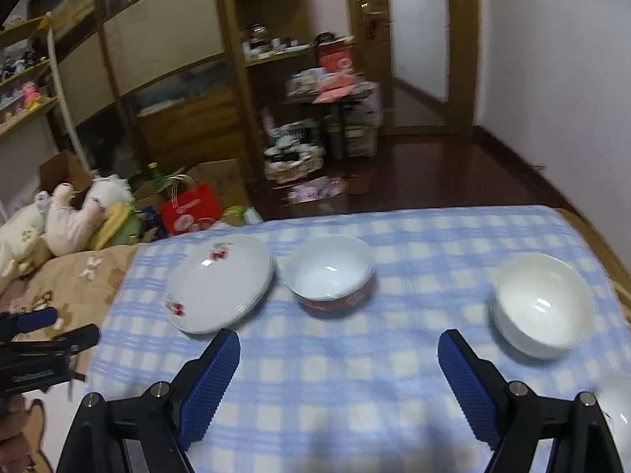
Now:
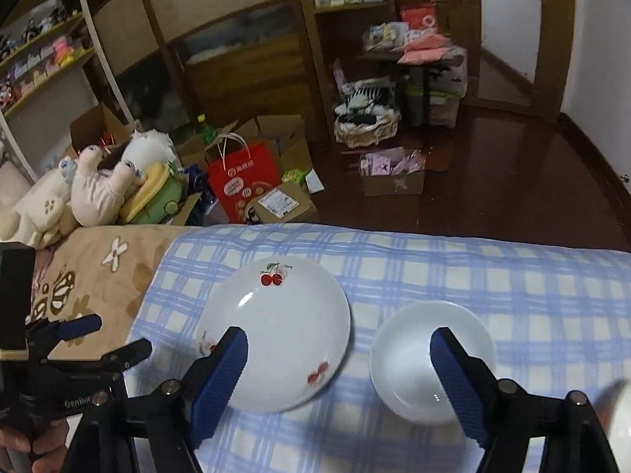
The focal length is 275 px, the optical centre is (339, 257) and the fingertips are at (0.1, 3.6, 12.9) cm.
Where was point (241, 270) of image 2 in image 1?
[196, 251]
